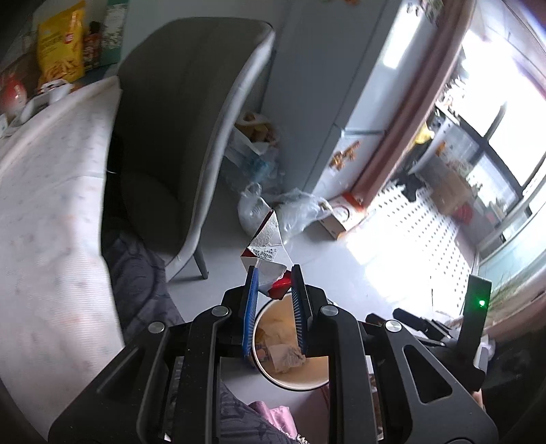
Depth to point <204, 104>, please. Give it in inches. Around 11.5 inches.
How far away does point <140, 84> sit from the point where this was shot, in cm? Around 36.9 centimetres.
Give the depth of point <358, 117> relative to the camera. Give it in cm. Around 70.8 centimetres.
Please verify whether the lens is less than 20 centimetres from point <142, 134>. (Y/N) N.
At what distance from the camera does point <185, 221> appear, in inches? Around 15.7 inches.
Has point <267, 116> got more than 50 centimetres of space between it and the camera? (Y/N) Y.
